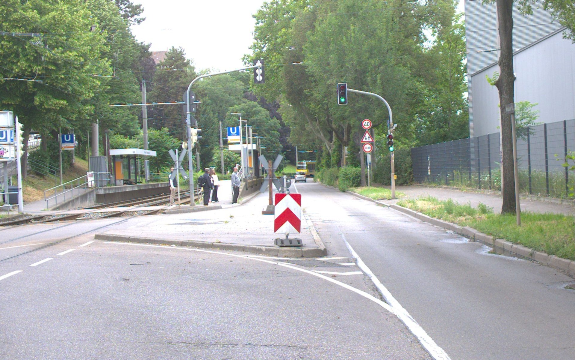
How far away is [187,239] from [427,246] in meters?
4.94

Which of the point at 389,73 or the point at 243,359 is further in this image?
the point at 389,73

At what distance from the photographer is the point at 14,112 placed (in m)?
49.3

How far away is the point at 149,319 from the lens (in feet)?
35.2

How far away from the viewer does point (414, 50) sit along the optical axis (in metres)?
70.4

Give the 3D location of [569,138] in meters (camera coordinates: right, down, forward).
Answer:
(9.20, -1.21, 33.22)

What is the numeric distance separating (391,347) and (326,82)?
63.4 m

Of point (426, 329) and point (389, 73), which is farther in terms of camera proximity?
point (389, 73)

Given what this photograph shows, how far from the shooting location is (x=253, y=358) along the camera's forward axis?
336 inches

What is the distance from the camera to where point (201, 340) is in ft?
30.9

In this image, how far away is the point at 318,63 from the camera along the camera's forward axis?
63.9 m

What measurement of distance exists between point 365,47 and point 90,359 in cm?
5625

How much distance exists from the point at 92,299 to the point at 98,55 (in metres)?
46.5

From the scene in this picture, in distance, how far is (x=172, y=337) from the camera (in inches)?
376

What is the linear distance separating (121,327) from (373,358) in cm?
280

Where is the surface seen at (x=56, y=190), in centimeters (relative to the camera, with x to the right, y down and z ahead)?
(-1294, 76, 5795)

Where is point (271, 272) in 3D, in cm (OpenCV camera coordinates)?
(-22, 145, 1556)

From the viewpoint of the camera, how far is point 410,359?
8564mm

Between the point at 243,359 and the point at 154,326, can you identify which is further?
the point at 154,326

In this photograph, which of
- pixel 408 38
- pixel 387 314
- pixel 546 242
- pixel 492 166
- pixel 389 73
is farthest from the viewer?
pixel 408 38

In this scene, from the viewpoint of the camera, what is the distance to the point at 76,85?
55.7 m

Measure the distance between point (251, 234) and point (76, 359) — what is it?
14721mm

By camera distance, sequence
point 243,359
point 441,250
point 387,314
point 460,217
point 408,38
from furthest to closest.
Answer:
1. point 408,38
2. point 460,217
3. point 441,250
4. point 387,314
5. point 243,359
